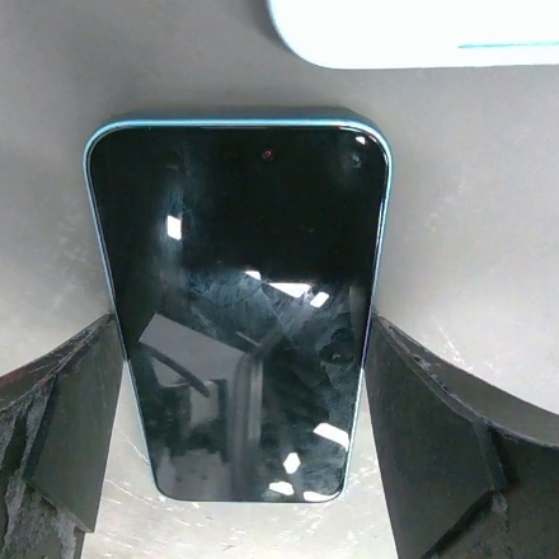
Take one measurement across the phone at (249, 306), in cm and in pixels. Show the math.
Real span ≈ 7.0 cm
Edges: (114, 306), (371, 306)
Apparent span = 371 − 114 = 257 px
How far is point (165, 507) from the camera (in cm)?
20.2
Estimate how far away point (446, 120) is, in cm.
11.8
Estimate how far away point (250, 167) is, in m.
0.12
